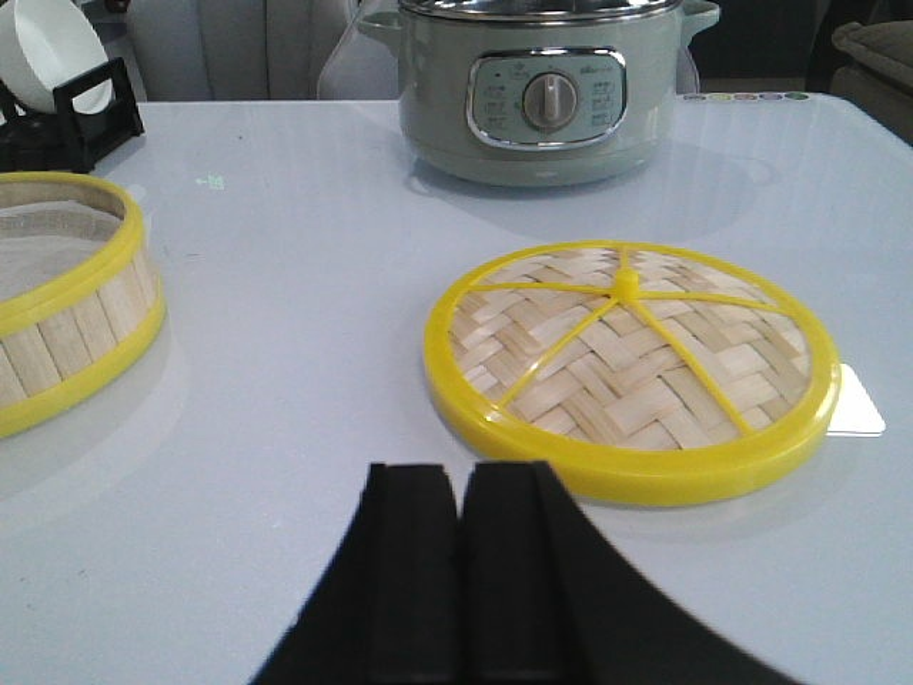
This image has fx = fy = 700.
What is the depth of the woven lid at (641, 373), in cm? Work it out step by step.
True size ~ 20.4 cm
Opposite edges: (425, 348), (836, 396)
Apparent size = sqrt((836 - 425)**2 + (396 - 348)**2) = 414 px
Distance = focal length * true size / apparent size = 700 * 20.4 / 414 = 34.5 cm
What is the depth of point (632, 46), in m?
0.530
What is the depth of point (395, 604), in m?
0.081
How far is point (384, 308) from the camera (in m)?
0.455
